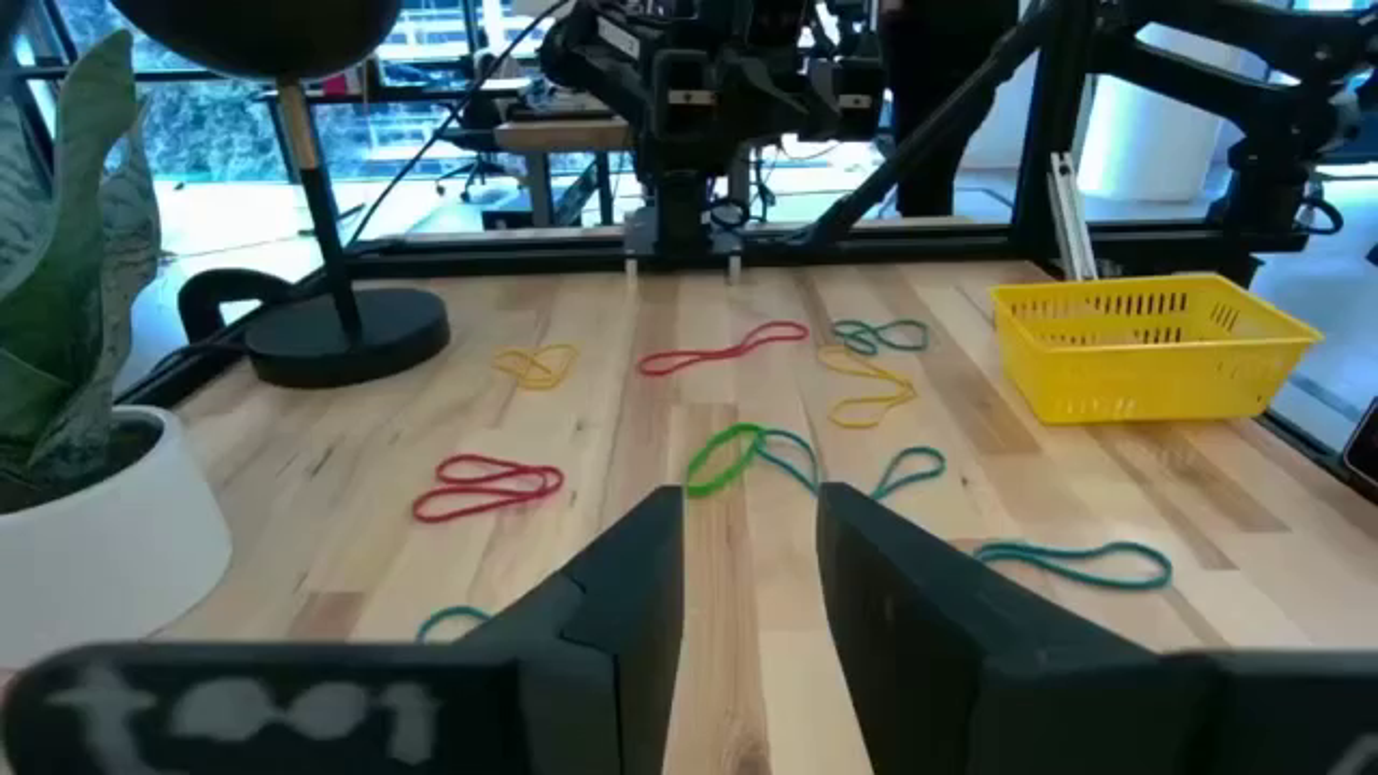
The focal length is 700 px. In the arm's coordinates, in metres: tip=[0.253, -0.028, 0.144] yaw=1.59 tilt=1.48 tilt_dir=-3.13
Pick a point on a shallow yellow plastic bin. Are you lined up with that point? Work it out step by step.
Shallow yellow plastic bin: pixel (1193, 367)
Where the gripper would land if lowered vertically: below the image
Error right in the image ≈ 0.276 m
Error up in the image ≈ 0.277 m
Image right, in the arm's axes = (cos(yaw), sin(yaw)) = (cos(1.59), sin(1.59)) = (-0.019, 1.000)
Image up, in the arm's axes = (-sin(yaw), cos(yaw)) = (-1.000, -0.019)
Move = error right × image right + error up × image up = 0.276 × (-0.019, 1.000) + 0.277 × (-1.000, -0.019) = (-0.282, 0.271) m
Target = tip + move = (0.253, -0.028) + (-0.282, 0.271) = (-0.029, 0.243) m
Length of the move = √((-0.282)² + 0.271²) = 0.391 m
Lined up (within 0.02 m)? 0.391 ≥ 0.02, so no
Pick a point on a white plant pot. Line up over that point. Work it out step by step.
White plant pot: pixel (113, 552)
Where the gripper would land if lowered vertically: below the image
Error right in the image ≈ -0.252 m
Error up in the image ≈ 0.140 m
Image right, in the arm's axes = (cos(yaw), sin(yaw)) = (cos(1.59), sin(1.59)) = (-0.019, 1.000)
Image up, in the arm's axes = (-sin(yaw), cos(yaw)) = (-1.000, -0.019)
Move = error right × image right + error up × image up = -0.252 × (-0.019, 1.000) + 0.140 × (-1.000, -0.019) = (-0.135, -0.255) m
Target = tip + move = (0.253, -0.028) + (-0.135, -0.255) = (0.118, -0.283) m
Length of the move = √((-0.135)² + (-0.255)²) = 0.289 m
Already lined up (within 0.02 m)? 0.289 ≥ 0.02, so no
